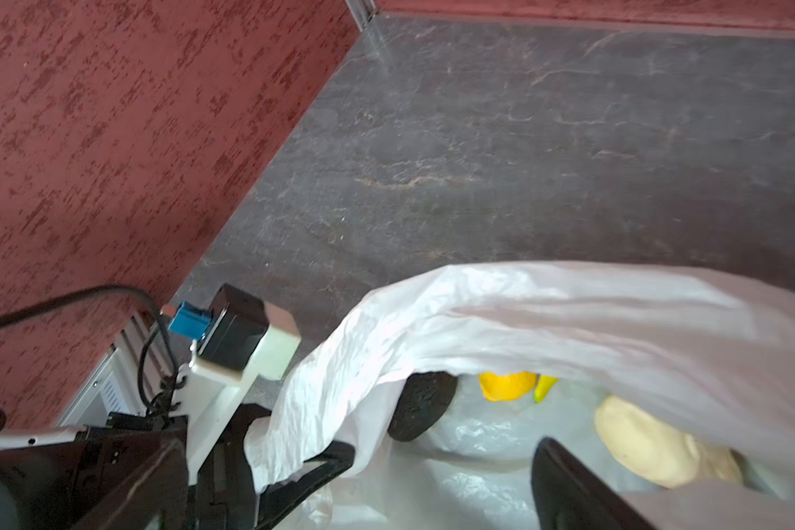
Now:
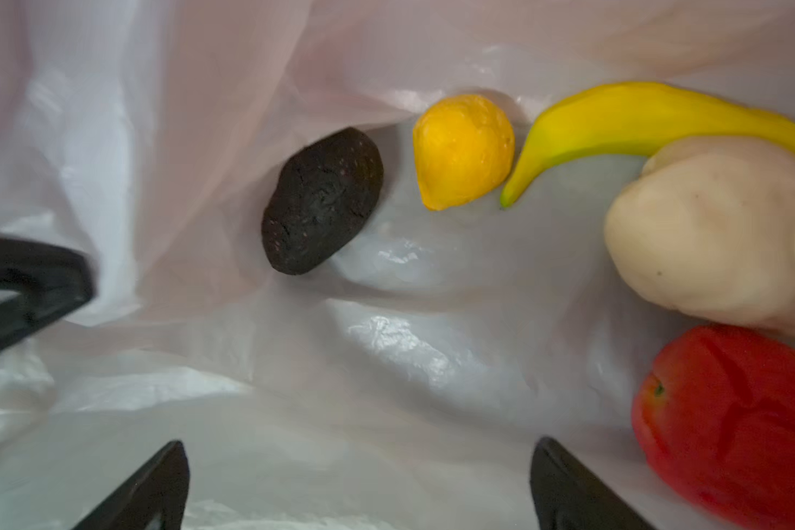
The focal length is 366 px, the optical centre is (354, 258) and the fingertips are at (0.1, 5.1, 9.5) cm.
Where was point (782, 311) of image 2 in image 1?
[694, 483]
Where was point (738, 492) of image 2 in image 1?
out of view
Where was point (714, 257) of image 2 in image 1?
[647, 450]
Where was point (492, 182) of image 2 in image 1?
[527, 389]
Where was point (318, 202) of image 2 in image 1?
[421, 397]
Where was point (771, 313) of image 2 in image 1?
[685, 481]
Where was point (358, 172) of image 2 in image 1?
[443, 381]
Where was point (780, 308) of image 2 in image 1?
[689, 479]
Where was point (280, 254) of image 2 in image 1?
[396, 429]
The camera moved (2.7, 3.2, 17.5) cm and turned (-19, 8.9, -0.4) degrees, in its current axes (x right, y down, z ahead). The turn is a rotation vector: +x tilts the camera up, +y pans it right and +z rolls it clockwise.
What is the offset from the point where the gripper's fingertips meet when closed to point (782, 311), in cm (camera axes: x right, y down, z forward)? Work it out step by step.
Same point in image 1: (694, 483)
Lens distortion: small
Corrected for the turn = (694, 483) rotated by (19, -8.9, 0.4) degrees = (569, 327)
Disparity in x = 569 - 782 = -213 px
Pixels from centre = 569 - 354 = 215 px
Depth = (focal length * move right - pixels from centre * move ahead) / disparity = (366 * 2.7 - 215 * 17.5) / (-213) = (988.2 - 3762.5) / (-213) = -2774.3 / (-213) = 13.0 cm
Right of the camera = (x - centre x) * depth / focal length = (782 - 354) * 13.0 / 366 = 15.2 cm
Down from the camera = (y - centre y) * depth / focal length = (311 - 258) * 13.0 / 366 = 1.9 cm
Offset = (right, down, depth) - fingertips = (15.2, 1.9, 13.0) - (0.1, 5.1, 9.5) = (15.1, -3.2, 3.5) cm
Would the fingertips close on that exact spot? no
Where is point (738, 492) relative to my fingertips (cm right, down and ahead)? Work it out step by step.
Same point in image 1: out of view, so can't triangulate
Depth ≈ 12.9 cm
Right of the camera ≈ 13.6 cm
Down from the camera ≈ 7.7 cm
Offset = (right, down, depth) - fingertips = (13.6, 7.7, 12.9) - (0.1, 5.1, 9.5) = (13.5, 2.6, 3.4) cm
Would the fingertips close on that exact spot? no
